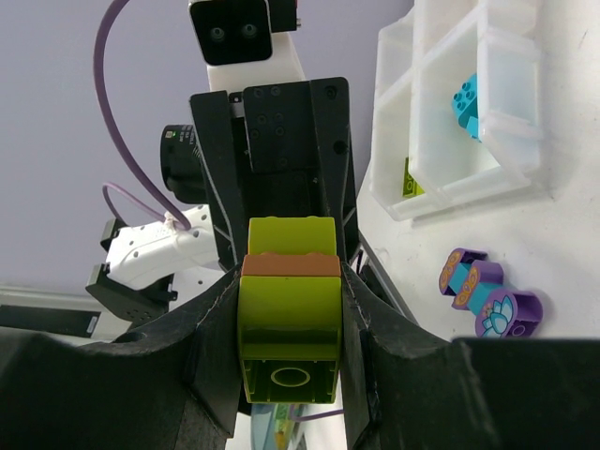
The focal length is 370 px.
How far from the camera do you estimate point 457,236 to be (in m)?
0.475

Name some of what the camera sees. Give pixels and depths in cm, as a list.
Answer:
- tray (441,178): 45.0 cm
- turquoise brick (466,100): 42.9 cm

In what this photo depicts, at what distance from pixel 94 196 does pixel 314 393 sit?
0.766 metres

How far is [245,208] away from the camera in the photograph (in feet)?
0.608

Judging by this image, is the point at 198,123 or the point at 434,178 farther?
the point at 434,178

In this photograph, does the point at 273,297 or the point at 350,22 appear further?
the point at 350,22

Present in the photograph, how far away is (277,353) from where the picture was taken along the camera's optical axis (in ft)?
0.371

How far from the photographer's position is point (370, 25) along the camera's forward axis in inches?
27.05

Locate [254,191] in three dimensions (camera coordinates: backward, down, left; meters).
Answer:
(-0.214, -0.018, 0.030)

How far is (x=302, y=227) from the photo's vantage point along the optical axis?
0.134 metres

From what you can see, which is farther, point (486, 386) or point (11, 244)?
point (11, 244)

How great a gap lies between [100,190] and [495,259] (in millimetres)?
722

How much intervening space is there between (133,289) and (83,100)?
42.0 centimetres

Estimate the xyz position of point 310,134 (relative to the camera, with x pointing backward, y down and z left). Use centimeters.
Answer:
(-20.9, -5.0, -0.2)

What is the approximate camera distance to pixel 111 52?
0.635 m

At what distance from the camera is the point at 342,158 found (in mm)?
192

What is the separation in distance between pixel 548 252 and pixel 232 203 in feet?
1.033

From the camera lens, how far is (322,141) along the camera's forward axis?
0.195 m
